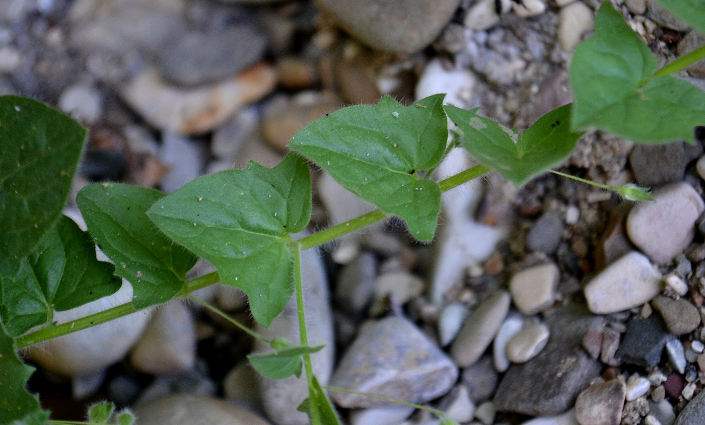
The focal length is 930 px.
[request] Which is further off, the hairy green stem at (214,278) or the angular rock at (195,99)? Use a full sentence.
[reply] Of the hairy green stem at (214,278) and the angular rock at (195,99), the one sitting further away is the angular rock.
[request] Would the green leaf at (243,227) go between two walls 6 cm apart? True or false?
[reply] true
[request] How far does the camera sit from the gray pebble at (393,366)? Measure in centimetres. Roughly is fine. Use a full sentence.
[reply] From the lens, the gray pebble at (393,366) is about 21 cm away.
